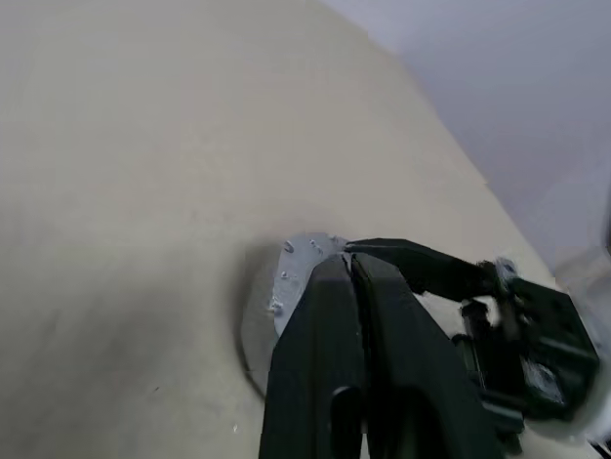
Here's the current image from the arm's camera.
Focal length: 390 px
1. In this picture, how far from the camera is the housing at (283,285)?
Roughly 0.169 metres.
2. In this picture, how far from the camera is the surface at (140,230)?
Roughly 0.172 metres.
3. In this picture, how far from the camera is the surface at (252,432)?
Roughly 0.151 metres.
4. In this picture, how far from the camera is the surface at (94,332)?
Roughly 0.136 metres.
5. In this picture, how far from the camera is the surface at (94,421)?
Roughly 0.120 metres.
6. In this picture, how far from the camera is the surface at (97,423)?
Roughly 0.120 metres.
